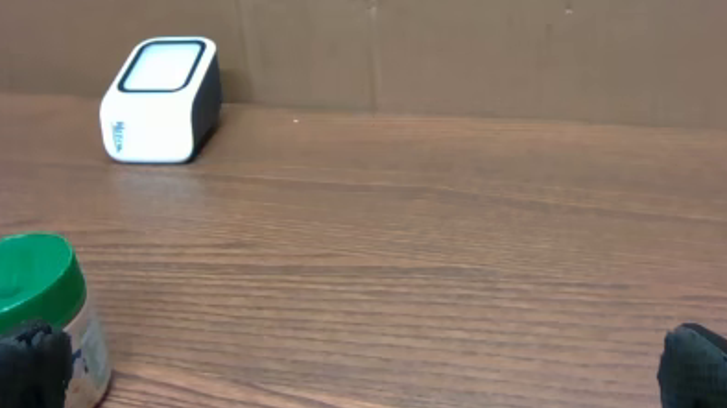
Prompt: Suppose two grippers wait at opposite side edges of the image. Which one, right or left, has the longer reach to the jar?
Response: right

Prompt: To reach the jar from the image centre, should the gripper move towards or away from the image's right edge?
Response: away from

